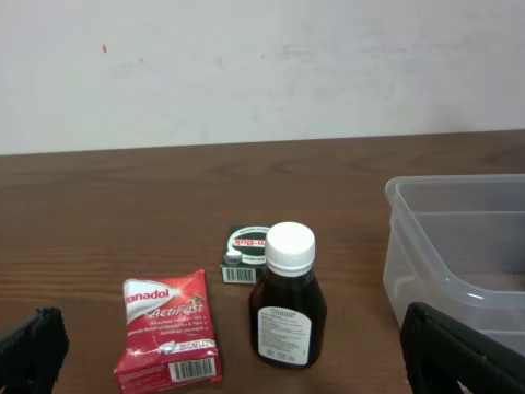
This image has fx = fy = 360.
Comparing the container at [480, 226] with the red Panadol pack at [170, 359], which one lies closer to the fingertips of the gripper? Answer: The red Panadol pack.
Can you tell me whether the white cap at [289, 236] is within 200 millimetres of the gripper's fingertips in a straight line? Reply YES or NO. Answer: YES.
